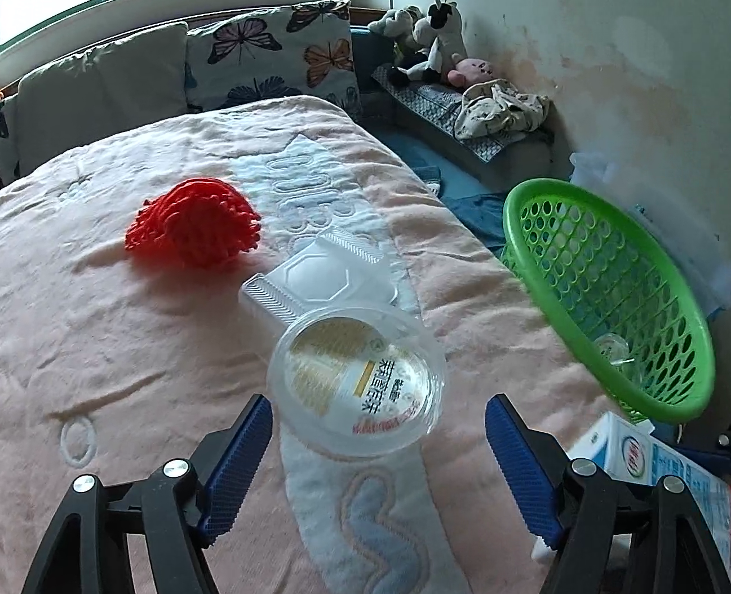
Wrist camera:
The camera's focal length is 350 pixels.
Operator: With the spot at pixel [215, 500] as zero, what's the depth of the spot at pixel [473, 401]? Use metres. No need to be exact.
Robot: The spot at pixel [473, 401] is farther by 0.10 m.
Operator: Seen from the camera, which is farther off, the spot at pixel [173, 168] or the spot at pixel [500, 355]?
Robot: My answer is the spot at pixel [173, 168].
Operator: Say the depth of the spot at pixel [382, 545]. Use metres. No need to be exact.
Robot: Estimated at 0.12 m.
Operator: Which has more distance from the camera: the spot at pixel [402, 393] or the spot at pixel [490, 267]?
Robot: The spot at pixel [490, 267] is further away.
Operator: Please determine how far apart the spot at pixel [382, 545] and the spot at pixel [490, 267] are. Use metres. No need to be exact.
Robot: About 0.18 m, straight-line.
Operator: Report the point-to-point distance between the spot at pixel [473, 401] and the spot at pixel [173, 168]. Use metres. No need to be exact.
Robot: About 0.32 m.
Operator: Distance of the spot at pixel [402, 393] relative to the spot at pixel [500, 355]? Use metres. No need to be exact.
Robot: I'd say 0.08 m.
